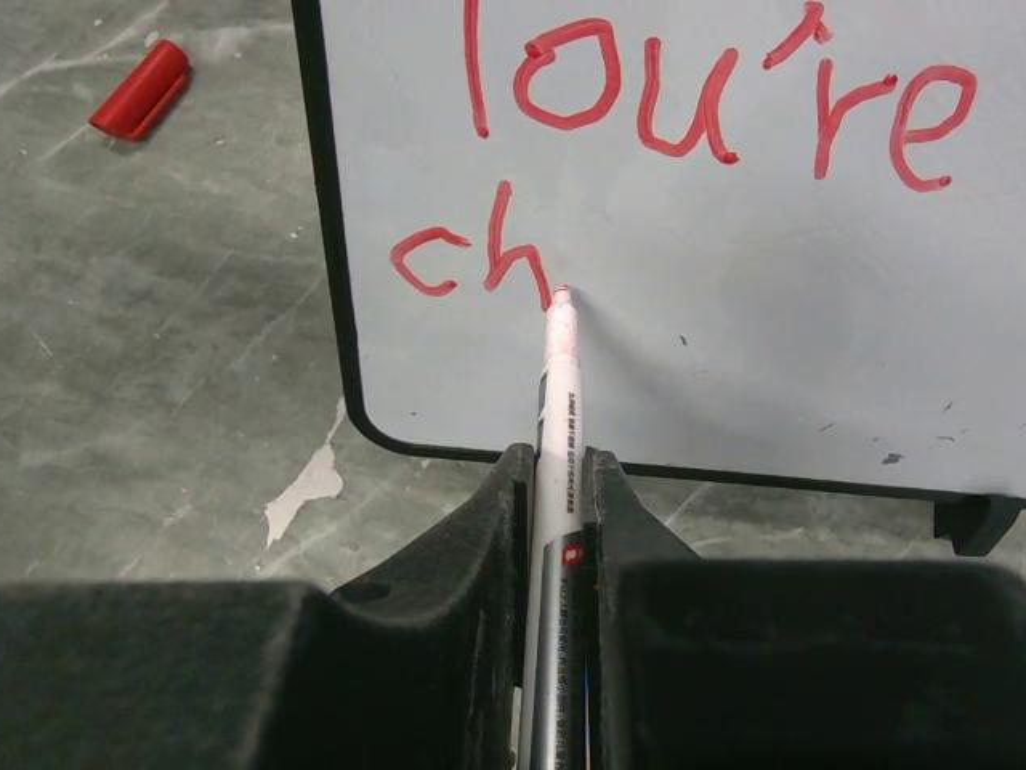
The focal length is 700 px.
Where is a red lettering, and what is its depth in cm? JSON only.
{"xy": [937, 72], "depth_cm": 15.2}
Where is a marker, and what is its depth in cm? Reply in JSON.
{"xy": [553, 661], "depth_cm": 10.7}
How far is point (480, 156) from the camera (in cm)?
16.6
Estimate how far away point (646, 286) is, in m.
0.191
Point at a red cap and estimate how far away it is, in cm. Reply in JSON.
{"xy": [143, 97], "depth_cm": 25.4}
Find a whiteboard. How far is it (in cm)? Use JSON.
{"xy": [946, 313], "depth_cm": 19.7}
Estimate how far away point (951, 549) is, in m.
0.278
